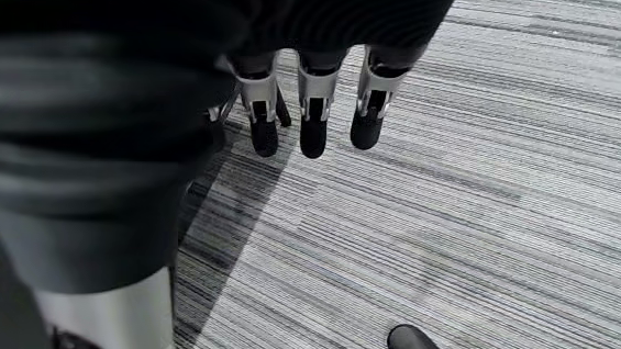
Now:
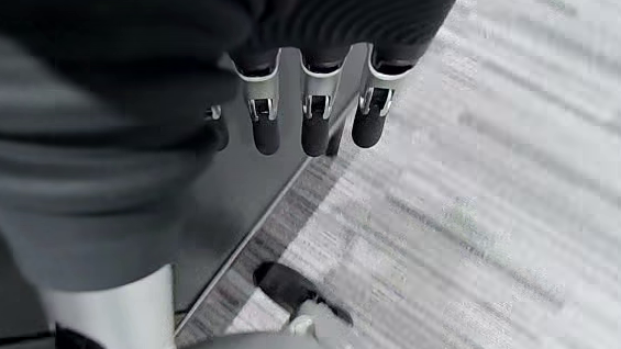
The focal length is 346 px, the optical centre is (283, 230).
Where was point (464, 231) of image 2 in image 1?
[411, 155]
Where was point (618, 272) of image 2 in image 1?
[569, 154]
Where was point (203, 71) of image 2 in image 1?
on the gripper
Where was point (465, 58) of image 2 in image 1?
hidden
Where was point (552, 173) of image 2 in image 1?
[484, 85]
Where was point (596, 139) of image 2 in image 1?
[520, 45]
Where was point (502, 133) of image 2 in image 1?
[430, 64]
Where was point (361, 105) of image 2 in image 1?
on the gripper
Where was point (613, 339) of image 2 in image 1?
[580, 216]
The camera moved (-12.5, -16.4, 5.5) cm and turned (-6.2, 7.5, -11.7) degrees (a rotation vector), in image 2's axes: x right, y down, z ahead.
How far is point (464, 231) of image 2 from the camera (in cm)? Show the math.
In image 1: (411, 155)
Lens distortion: small
With the camera's turn undone = (411, 155) rotated by (6.2, -7.5, 11.7) degrees = (380, 142)
Parallax in y = 142 − 231 = -89 px
Pixels from centre = 142 − 230 = -88 px
Depth = (focal length × move down − pixels from centre × move ahead) ÷ parallax = (346 × (-16.4) − (-88) × 5.5) ÷ (-89) = (-5674.4 − (-484)) ÷ (-89) = -5190.4 ÷ (-89) = 58.3 cm
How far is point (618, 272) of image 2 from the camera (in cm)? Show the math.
In image 1: (569, 154)
Lens distortion: small
With the camera's turn undone = (569, 154) rotated by (6.2, -7.5, 11.7) degrees = (517, 175)
Parallax in x = 517 − 618 = -101 px
Pixels from centre = 517 − 283 = 234 px
Depth = (focal length × move right − pixels from centre × move ahead) ÷ parallax = (346 × (-12.5) − 234 × 5.5) ÷ (-101) = (-4325 − 1287) ÷ (-101) = -5612 ÷ (-101) = 55.6 cm
